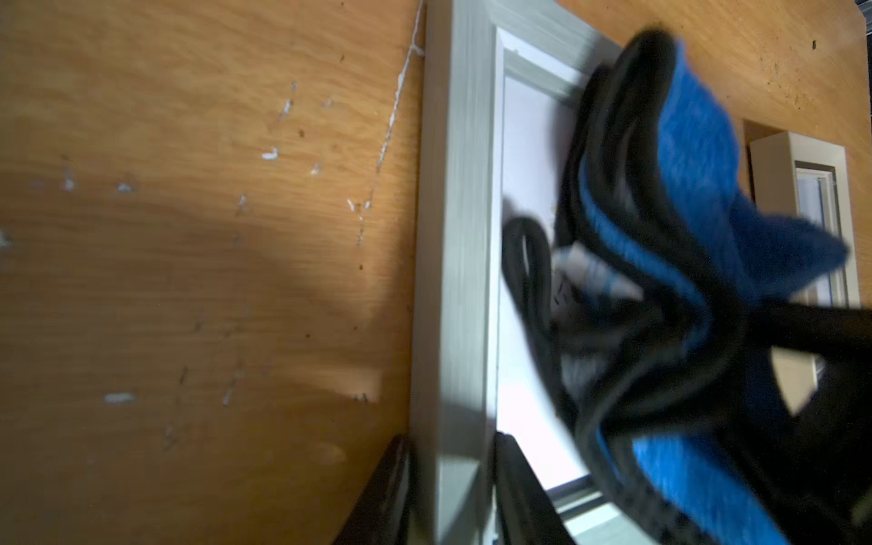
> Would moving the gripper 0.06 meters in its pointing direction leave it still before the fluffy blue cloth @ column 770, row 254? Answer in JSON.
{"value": false}
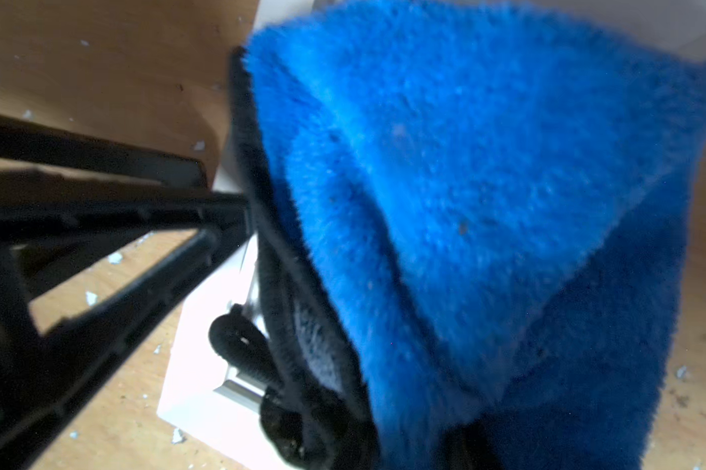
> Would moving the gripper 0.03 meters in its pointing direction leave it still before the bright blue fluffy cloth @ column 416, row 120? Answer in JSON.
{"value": false}
